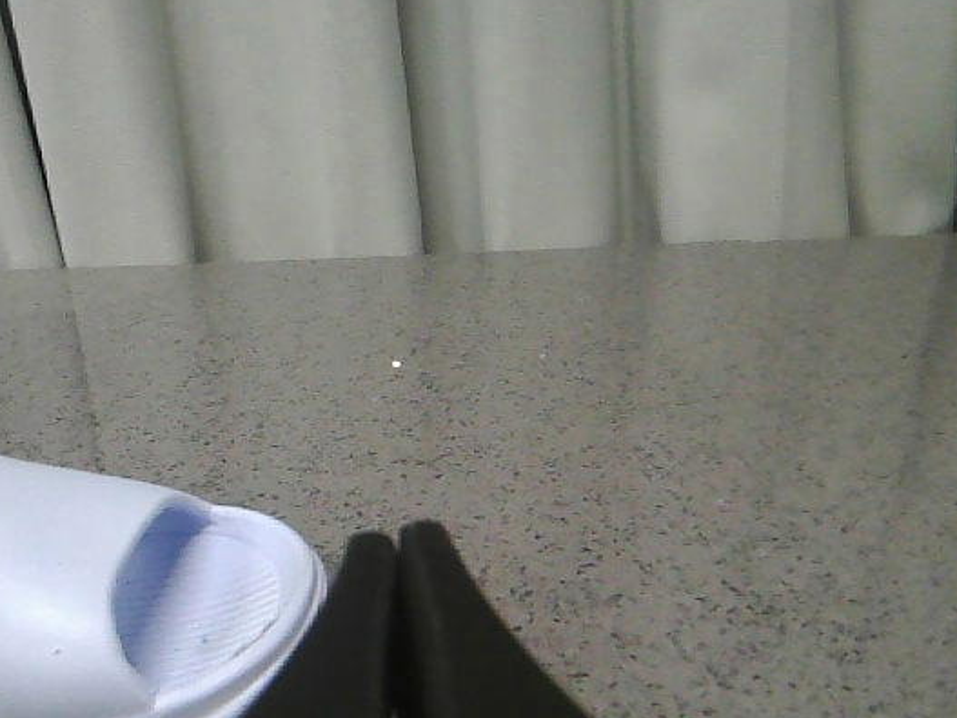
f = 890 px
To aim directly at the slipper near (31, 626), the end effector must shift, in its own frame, down.
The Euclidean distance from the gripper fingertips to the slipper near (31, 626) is 5.0 in.
